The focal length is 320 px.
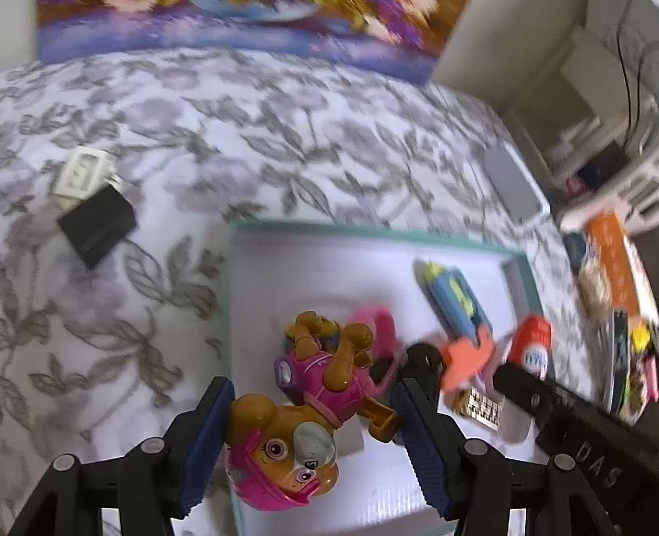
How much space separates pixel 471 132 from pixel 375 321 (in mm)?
368

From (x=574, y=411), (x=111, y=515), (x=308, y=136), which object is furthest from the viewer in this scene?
(x=308, y=136)

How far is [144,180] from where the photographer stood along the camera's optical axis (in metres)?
0.224

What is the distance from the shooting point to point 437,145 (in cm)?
36.7

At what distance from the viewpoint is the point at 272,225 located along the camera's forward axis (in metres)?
0.214

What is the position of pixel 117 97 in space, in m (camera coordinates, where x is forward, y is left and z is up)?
(0.255, 0.221, 0.190)

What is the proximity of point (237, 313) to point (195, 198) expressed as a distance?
100 mm

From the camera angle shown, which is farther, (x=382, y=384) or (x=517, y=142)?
(x=517, y=142)

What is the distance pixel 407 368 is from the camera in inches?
7.91

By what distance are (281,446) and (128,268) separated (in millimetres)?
175

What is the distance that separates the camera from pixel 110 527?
116 mm

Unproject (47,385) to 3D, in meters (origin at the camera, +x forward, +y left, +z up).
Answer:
(0.140, 0.185, -0.073)

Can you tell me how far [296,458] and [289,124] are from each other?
29.7 centimetres

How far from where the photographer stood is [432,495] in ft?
0.218

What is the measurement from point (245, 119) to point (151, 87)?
123mm

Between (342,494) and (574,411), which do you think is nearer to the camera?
(574,411)

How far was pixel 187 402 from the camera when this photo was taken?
172 millimetres

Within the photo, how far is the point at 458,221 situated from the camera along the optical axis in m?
0.320

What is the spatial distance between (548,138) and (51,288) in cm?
94.2

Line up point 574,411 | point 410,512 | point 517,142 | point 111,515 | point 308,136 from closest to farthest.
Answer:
point 574,411, point 111,515, point 410,512, point 308,136, point 517,142

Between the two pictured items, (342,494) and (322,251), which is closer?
(342,494)

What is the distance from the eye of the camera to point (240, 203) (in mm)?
244

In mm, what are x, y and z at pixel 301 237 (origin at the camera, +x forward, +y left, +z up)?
(232, 20, 22)
